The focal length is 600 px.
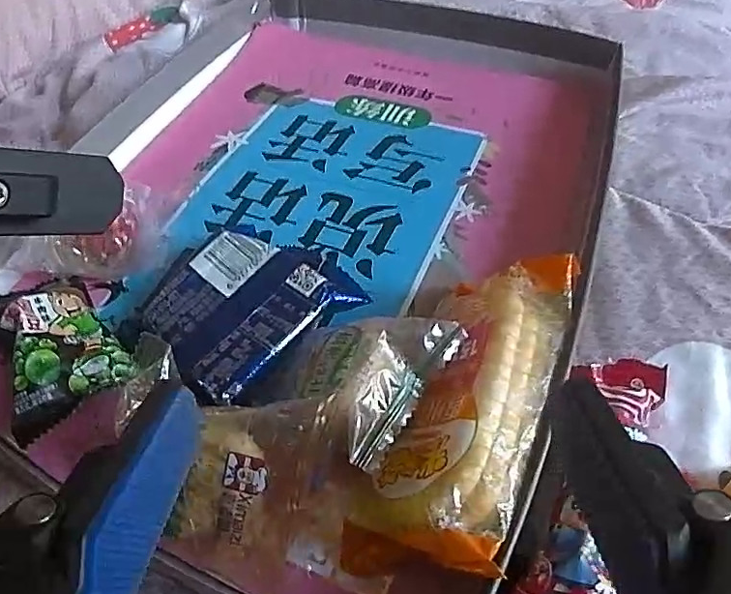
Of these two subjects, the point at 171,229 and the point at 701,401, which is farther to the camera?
the point at 171,229

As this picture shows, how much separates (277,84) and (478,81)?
0.11 metres

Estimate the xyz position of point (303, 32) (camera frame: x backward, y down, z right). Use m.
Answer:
(-0.341, -0.163, -0.040)

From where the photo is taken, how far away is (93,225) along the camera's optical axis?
5.08 inches

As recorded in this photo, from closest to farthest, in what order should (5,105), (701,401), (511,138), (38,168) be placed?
(38,168)
(701,401)
(511,138)
(5,105)

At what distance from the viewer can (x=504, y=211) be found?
24.2 centimetres

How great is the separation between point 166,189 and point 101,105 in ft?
0.29

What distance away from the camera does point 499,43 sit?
1.004 feet

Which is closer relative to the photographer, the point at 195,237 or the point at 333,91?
the point at 195,237

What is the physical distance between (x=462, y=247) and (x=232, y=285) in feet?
0.30

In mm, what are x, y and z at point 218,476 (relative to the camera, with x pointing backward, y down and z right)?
(-143, 46, -37)

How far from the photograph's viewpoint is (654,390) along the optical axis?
0.600ft

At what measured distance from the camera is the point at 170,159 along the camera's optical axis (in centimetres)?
28.0

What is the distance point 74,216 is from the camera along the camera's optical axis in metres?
0.12

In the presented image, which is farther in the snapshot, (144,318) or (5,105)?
(5,105)

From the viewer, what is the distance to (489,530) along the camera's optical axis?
0.13m

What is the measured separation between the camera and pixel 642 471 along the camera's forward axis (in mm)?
80

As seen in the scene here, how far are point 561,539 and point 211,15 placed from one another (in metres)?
0.39

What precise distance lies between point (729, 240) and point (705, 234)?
0.01 m

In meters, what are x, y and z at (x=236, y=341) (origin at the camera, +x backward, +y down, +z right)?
(-0.186, 0.015, -0.041)

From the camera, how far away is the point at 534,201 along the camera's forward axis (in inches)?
9.63

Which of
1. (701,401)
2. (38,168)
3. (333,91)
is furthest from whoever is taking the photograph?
(333,91)

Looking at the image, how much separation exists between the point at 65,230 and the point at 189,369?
0.234ft
